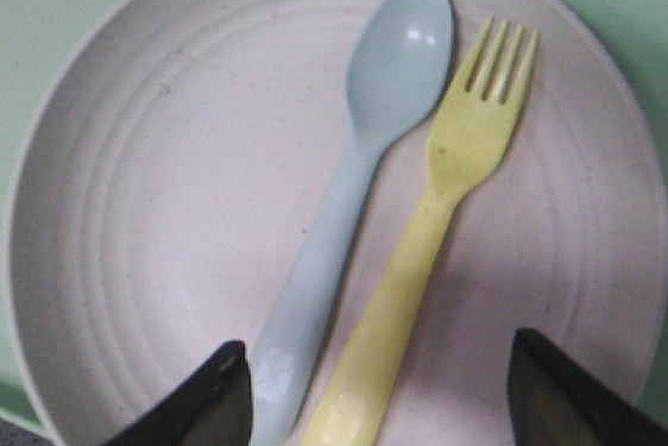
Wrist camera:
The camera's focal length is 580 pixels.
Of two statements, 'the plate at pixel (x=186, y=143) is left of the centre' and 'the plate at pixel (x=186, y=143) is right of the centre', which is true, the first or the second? the first
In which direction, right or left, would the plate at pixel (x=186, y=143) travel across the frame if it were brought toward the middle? right
